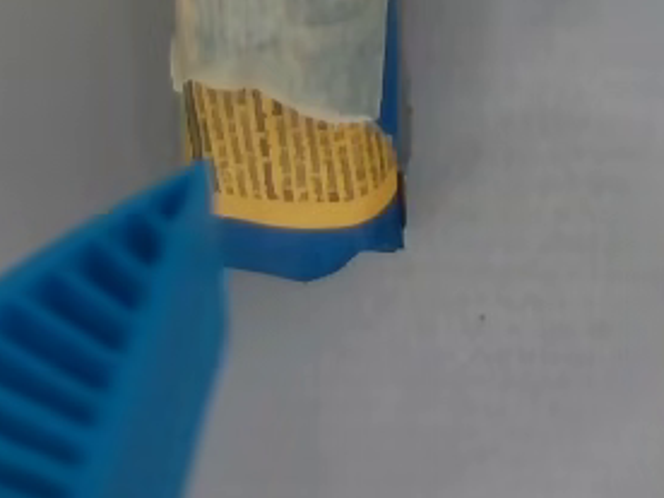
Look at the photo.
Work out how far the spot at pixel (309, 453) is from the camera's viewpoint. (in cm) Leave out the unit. 29.8
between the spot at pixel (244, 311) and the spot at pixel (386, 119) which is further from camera spot at pixel (244, 311)
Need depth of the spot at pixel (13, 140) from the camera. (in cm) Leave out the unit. 26.5
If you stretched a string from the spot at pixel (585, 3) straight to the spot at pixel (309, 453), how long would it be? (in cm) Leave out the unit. 11.2
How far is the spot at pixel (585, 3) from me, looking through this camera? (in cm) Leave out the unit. 23.9
